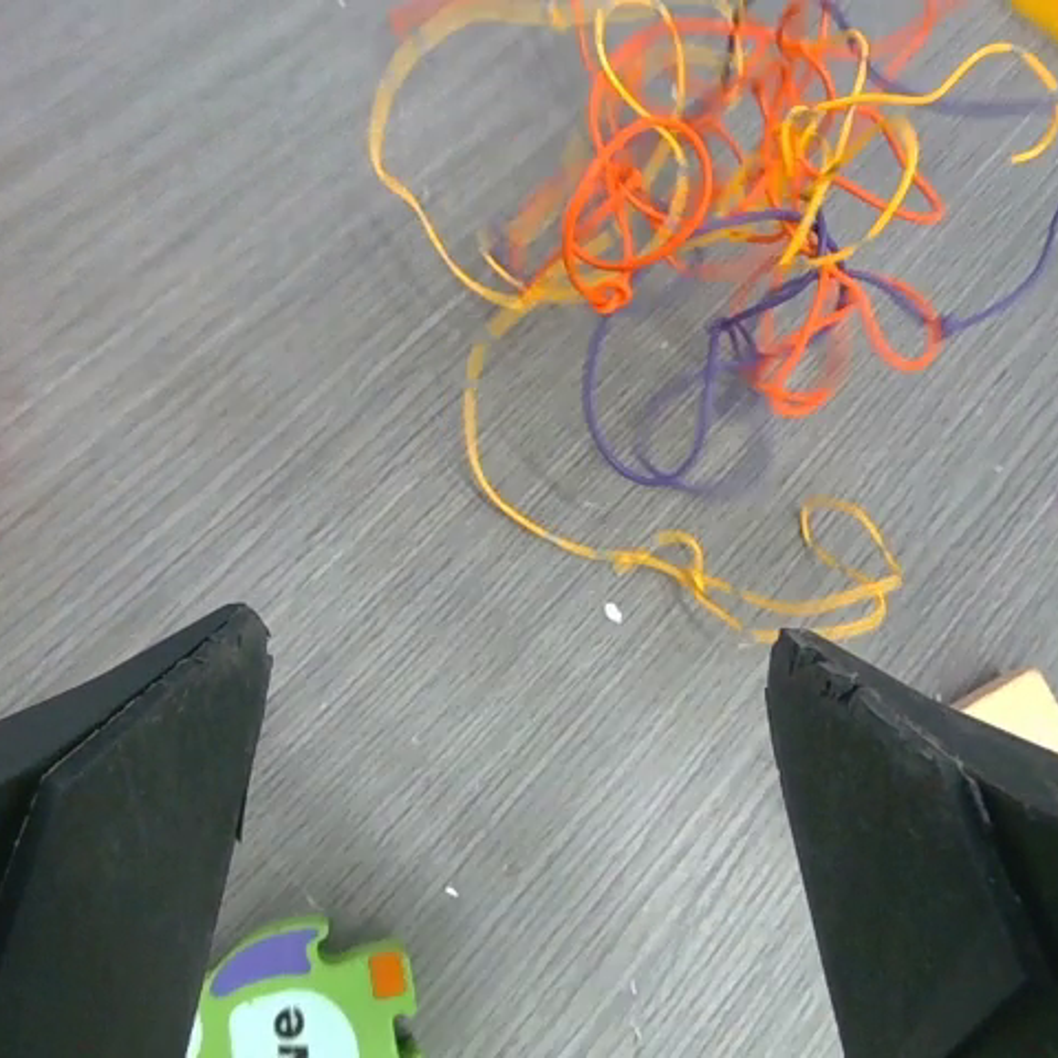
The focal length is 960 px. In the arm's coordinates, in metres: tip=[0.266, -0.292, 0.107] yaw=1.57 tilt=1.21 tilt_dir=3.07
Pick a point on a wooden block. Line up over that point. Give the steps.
Wooden block: at (1012, 704)
Going straight down, the gripper lands at: (449, 728)
Error right in the image ≈ 0.150 m
Error up in the image ≈ 0.008 m
Image right, in the arm's axes = (cos(yaw), sin(yaw)) = (cos(1.57), sin(1.57)) = (0.001, 1.000)
Image up, in the arm's axes = (-sin(yaw), cos(yaw)) = (-1.000, 0.001)
Move = error right × image right + error up × image up = 0.150 × (0.001, 1.000) + 0.008 × (-1.000, 0.001) = (-0.008, 0.150) m
New position = tip + move = (0.266, -0.292) + (-0.008, 0.150) = (0.258, -0.142) m
Distance to move = √((-0.008)² + 0.150²) = 0.150 m
Already lined up (within 0.02 m)? 0.150 ≥ 0.02, so no
